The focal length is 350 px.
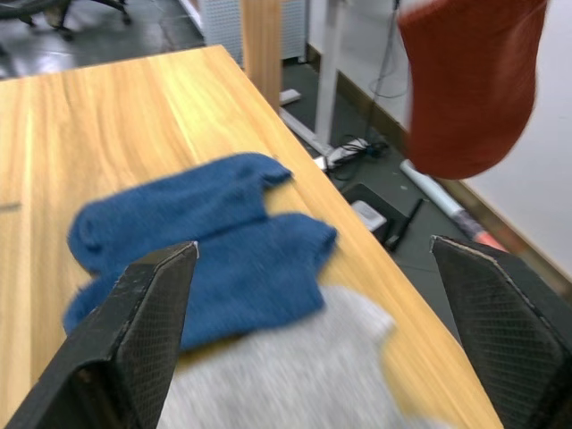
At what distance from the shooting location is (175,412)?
18.3 cm

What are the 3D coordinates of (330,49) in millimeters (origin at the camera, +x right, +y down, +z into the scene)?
(129, -492, 1051)

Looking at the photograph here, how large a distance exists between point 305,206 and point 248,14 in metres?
0.247

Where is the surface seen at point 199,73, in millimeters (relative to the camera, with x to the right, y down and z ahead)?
(-107, -170, 426)

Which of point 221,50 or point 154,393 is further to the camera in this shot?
point 221,50

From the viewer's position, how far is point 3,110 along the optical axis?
36.9 centimetres

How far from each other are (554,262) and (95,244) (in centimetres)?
115.2

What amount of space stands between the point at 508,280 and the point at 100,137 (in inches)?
14.22

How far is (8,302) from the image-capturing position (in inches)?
9.22

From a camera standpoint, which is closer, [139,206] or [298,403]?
[298,403]

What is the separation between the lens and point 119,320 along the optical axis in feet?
0.205

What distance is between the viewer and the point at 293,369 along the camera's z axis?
0.201m

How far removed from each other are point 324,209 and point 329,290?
0.249 feet

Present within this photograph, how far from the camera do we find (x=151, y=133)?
34.2 centimetres

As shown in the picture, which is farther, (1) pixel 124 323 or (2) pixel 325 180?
(2) pixel 325 180

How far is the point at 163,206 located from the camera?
0.876 feet

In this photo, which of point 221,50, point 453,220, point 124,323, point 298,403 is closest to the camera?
point 124,323

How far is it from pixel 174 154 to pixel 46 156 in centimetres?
11.8

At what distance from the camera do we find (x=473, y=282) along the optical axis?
0.084 metres

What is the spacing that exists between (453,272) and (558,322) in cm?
3.4

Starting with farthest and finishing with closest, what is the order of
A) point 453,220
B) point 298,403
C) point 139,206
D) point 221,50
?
point 453,220, point 221,50, point 139,206, point 298,403

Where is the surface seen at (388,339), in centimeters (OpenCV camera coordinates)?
(6.4, 8.0, 22.0)

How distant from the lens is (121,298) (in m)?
0.068
